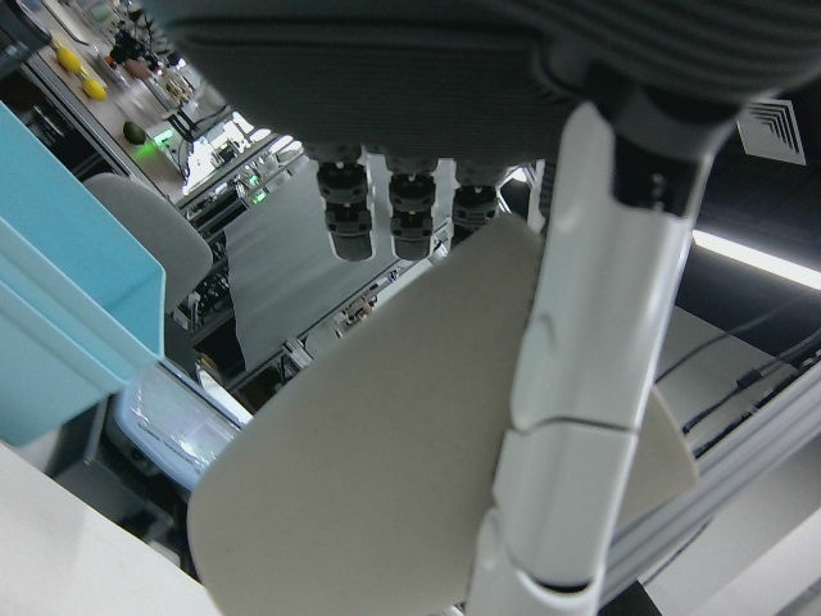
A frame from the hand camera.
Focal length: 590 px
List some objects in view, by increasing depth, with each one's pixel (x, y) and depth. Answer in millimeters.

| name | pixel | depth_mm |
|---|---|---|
| light blue plastic bin | [82, 300] | 440 |
| clear plastic container | [180, 429] | 685 |

